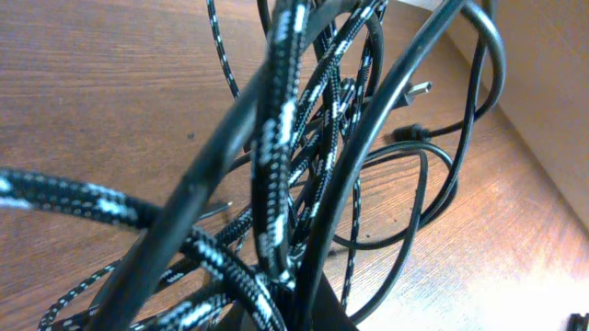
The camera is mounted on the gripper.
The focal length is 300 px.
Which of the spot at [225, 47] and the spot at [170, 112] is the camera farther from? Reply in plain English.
When the spot at [225, 47] and the spot at [170, 112] are compared by camera distance, the farther is the spot at [225, 47].
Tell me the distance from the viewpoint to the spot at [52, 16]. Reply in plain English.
The z-distance from the camera to the spot at [52, 16] is 0.253 m.
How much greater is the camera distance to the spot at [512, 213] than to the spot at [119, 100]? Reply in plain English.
The difference in camera distance, the spot at [512, 213] minus the spot at [119, 100], is 0.293 m.
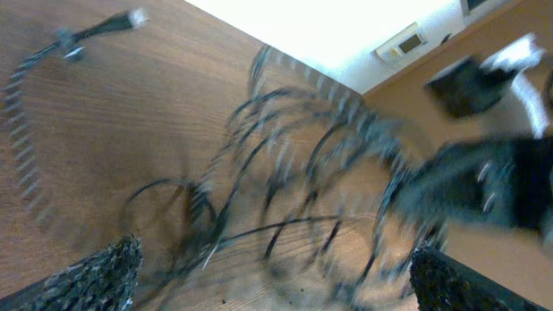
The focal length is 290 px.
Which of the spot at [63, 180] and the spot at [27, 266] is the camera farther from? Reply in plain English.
When the spot at [63, 180] and the spot at [27, 266] are compared by camera distance, the farther is the spot at [63, 180].
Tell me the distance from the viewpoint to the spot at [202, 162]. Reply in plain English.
The z-distance from the camera to the spot at [202, 162] is 0.328 m.
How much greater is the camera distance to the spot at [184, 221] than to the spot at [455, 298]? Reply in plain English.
The difference in camera distance, the spot at [184, 221] minus the spot at [455, 298], is 0.202 m.
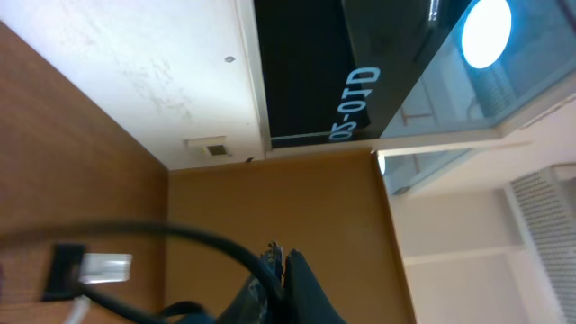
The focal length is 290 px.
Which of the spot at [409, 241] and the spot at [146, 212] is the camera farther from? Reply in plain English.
When the spot at [409, 241] and the spot at [146, 212] are compared by camera distance, the farther is the spot at [409, 241].
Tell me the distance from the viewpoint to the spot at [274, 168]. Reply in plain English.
The z-distance from the camera to the spot at [274, 168] is 1.107 m.
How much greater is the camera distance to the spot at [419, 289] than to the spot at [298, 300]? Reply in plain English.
The difference in camera distance, the spot at [419, 289] minus the spot at [298, 300], is 1.720 m.
